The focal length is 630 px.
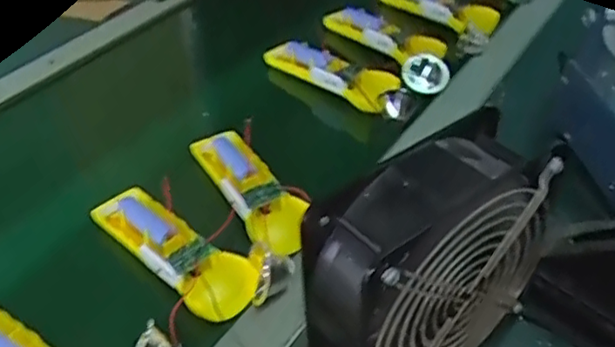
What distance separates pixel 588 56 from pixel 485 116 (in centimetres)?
8.9

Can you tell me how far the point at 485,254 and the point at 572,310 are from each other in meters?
0.11

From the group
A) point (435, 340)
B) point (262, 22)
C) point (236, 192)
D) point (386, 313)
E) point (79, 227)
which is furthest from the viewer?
point (262, 22)

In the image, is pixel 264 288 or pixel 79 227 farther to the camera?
pixel 79 227

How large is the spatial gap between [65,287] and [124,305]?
54mm

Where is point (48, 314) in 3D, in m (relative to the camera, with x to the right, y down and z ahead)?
(-0.223, 0.121, 0.545)

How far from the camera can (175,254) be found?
44.9cm

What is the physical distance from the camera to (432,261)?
0.30 meters

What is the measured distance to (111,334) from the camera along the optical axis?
542mm

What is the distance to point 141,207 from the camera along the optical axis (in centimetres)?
47.8

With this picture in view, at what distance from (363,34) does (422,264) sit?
13.43 inches

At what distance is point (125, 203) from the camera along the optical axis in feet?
1.56

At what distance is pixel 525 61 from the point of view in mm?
490

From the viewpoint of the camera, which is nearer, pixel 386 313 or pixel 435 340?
pixel 386 313

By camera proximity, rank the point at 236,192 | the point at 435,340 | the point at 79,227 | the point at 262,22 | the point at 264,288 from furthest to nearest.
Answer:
the point at 262,22, the point at 79,227, the point at 236,192, the point at 264,288, the point at 435,340

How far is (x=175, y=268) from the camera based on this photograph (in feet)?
1.43

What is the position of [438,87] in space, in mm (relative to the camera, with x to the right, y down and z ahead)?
(112, -73, 541)

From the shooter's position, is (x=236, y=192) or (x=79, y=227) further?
(x=79, y=227)

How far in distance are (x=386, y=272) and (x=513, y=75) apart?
0.30 m

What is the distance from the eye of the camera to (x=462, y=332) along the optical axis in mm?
364

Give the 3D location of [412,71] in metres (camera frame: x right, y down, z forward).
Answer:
(0.091, -0.089, 0.551)

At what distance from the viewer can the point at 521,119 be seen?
1.693ft

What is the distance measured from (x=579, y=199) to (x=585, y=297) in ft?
0.35
